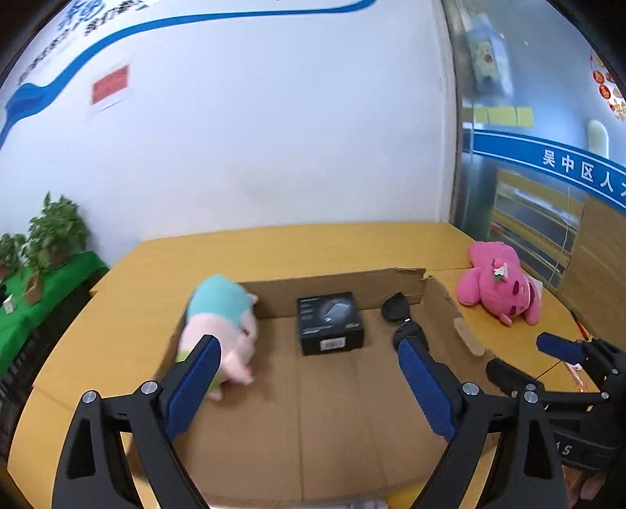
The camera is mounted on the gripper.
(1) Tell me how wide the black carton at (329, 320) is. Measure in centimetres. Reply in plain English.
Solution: The black carton at (329, 320) has a width of 9.7 centimetres.
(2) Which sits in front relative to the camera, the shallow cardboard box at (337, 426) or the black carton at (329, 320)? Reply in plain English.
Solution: Of the shallow cardboard box at (337, 426) and the black carton at (329, 320), nearest the camera position is the shallow cardboard box.
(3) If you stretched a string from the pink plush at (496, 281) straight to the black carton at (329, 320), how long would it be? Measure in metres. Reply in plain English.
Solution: Measured in 3D, the distance from the pink plush at (496, 281) to the black carton at (329, 320) is 0.354 metres.
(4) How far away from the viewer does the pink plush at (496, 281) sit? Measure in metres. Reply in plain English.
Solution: In this image, the depth of the pink plush at (496, 281) is roughly 0.380 metres.
